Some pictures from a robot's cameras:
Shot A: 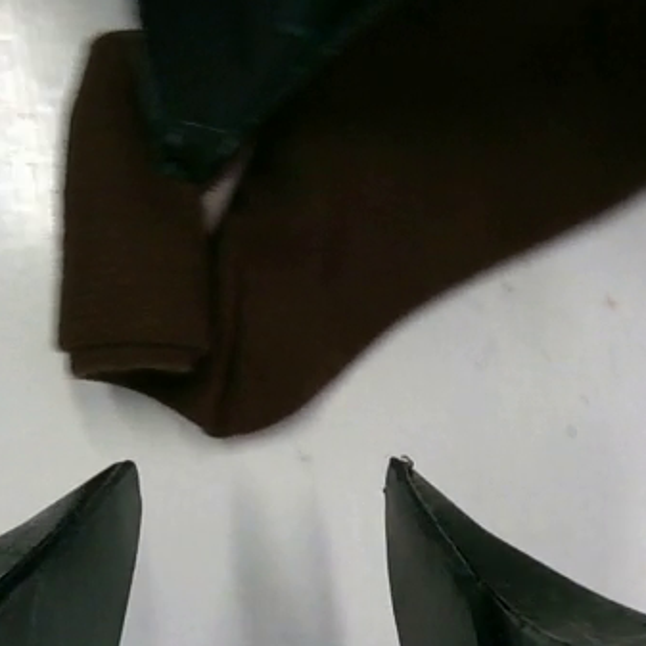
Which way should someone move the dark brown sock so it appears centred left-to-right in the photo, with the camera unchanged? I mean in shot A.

left

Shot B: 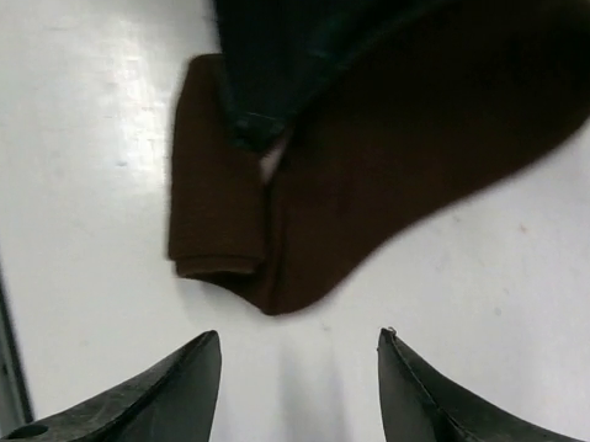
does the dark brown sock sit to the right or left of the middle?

right

